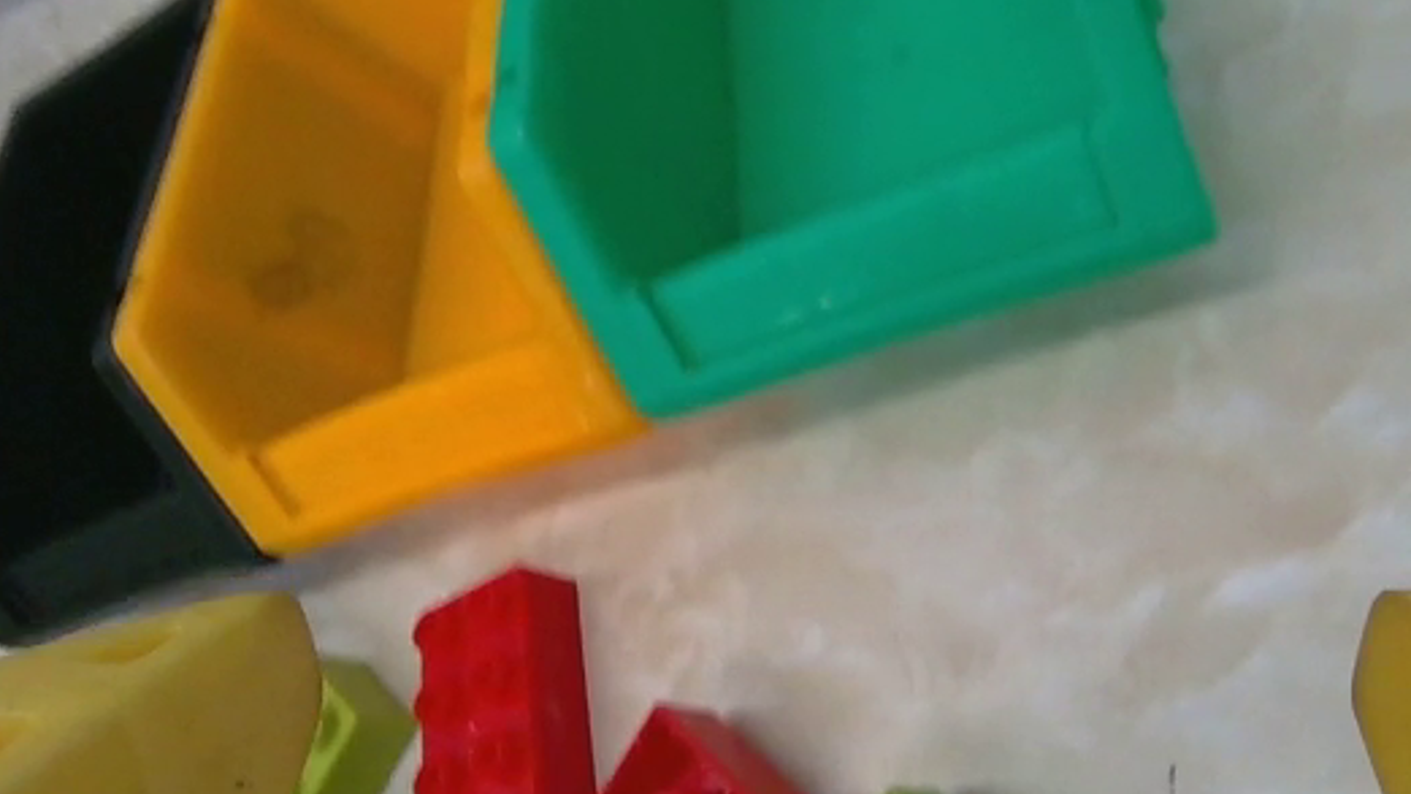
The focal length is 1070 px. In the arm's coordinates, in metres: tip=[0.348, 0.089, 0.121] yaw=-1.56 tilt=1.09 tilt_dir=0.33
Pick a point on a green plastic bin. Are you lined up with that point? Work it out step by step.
Green plastic bin: pixel (835, 104)
Where the gripper would land if lowered straight down: (1181, 760)
Error right in the picture ~ -0.058 m
Error up in the picture ~ 0.156 m
Picture right, in the arm's axes = (cos(yaw), sin(yaw)) = (cos(-1.56), sin(-1.56)) = (0.011, -1.000)
Picture up, in the arm's axes = (-sin(yaw), cos(yaw)) = (1.000, 0.011)
Move = error right * picture right + error up * picture up = -0.058 * (0.011, -1.000) + 0.156 * (1.000, 0.011) = (0.155, 0.060) m
Target = tip + move = (0.348, 0.089) + (0.155, 0.060) = (0.503, 0.149) m
Length of the move = sqrt(0.155**2 + 0.060**2) = 0.166 m
Lined up (within 0.02 m)? 0.166 >= 0.02, so no
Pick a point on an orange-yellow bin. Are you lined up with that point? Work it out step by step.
Orange-yellow bin: pixel (348, 326)
Where the gripper would land if lowered straight down: (1181, 760)
Error right in the picture ~ -0.207 m
Error up in the picture ~ 0.121 m
Picture right, in the arm's axes = (cos(yaw), sin(yaw)) = (cos(-1.56), sin(-1.56)) = (0.011, -1.000)
Picture up, in the arm's axes = (-sin(yaw), cos(yaw)) = (1.000, 0.011)
Move = error right * picture right + error up * picture up = -0.207 * (0.011, -1.000) + 0.121 * (1.000, 0.011) = (0.119, 0.208) m
Target = tip + move = (0.348, 0.089) + (0.119, 0.208) = (0.467, 0.297) m
Length of the move = sqrt(0.119**2 + 0.208**2) = 0.240 m
Lined up (within 0.02 m)? 0.240 >= 0.02, so no
